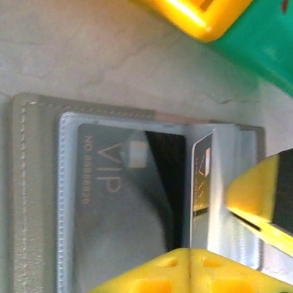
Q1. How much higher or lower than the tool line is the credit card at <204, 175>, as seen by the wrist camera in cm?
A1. 0.4 cm up

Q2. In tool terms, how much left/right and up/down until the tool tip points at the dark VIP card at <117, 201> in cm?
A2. 2.8 cm to the left and 0.9 cm up

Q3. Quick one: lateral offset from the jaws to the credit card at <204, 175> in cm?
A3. 0.8 cm to the right

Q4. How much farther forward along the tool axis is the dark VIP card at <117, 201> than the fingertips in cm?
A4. 2.4 cm

